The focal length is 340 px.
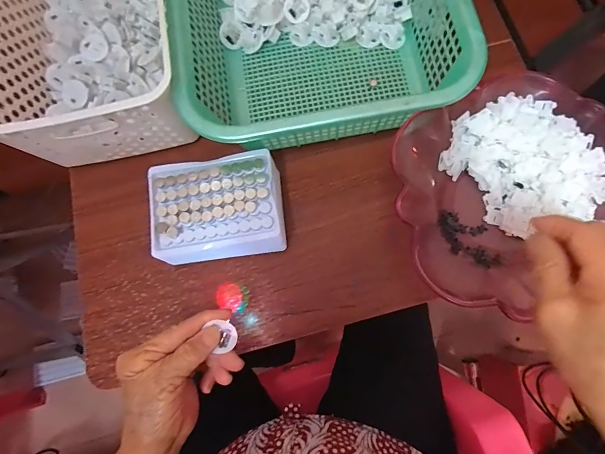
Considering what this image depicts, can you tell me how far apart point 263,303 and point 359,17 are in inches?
14.65

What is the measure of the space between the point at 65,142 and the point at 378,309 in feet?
1.27

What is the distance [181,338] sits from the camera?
1.004ft

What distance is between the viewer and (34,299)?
1.09 m

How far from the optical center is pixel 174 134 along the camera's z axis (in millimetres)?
409

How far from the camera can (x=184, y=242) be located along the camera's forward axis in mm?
365

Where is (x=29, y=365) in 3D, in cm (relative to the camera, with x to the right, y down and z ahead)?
(-73.6, 37.6, 100.2)

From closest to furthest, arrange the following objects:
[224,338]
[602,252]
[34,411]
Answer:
[602,252] → [224,338] → [34,411]

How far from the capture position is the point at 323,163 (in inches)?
16.44

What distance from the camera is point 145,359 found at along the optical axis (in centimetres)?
29.1

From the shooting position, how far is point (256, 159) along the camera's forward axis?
36.6 cm

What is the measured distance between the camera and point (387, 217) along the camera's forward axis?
381 millimetres

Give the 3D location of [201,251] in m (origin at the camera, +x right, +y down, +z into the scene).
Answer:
(-0.103, 0.025, 0.366)

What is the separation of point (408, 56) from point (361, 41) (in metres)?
0.06

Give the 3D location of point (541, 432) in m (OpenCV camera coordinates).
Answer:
(0.342, 0.295, 0.460)

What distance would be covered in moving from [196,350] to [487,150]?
0.35m

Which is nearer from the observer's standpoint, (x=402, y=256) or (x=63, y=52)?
(x=402, y=256)

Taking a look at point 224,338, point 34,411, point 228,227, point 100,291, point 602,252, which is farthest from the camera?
point 34,411

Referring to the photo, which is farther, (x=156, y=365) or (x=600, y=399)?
(x=156, y=365)

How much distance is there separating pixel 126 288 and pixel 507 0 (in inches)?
24.68

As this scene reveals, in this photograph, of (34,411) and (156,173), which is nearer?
(156,173)

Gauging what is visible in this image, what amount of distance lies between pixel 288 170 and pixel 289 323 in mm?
178

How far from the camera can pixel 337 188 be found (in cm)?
40.6
